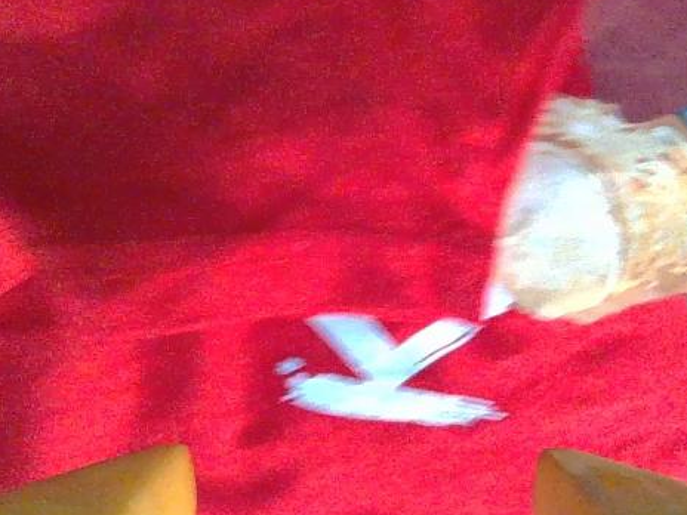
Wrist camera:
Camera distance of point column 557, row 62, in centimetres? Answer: 13.3
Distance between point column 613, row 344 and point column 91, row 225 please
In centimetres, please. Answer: 13.7
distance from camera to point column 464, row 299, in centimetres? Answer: 14.7
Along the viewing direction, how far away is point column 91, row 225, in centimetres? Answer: 12.6
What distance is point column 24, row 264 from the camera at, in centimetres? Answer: 13.8
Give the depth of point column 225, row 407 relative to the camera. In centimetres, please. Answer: 15.6
